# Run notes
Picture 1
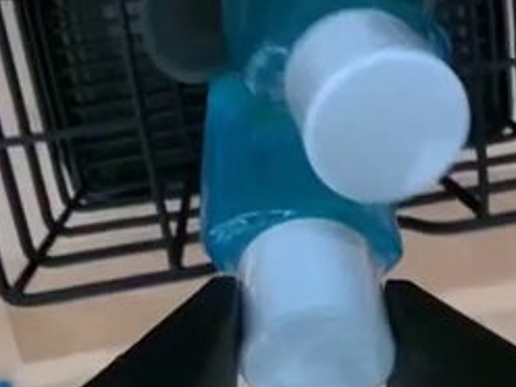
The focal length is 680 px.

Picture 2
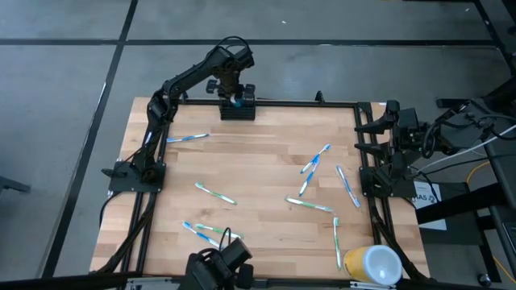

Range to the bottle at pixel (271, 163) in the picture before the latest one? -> 11.6 cm
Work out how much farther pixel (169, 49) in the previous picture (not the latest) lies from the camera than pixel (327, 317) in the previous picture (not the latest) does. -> 4.4 cm
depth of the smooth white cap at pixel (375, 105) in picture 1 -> 8.7 cm
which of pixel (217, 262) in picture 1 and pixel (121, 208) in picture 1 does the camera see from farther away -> pixel (121, 208) in picture 1
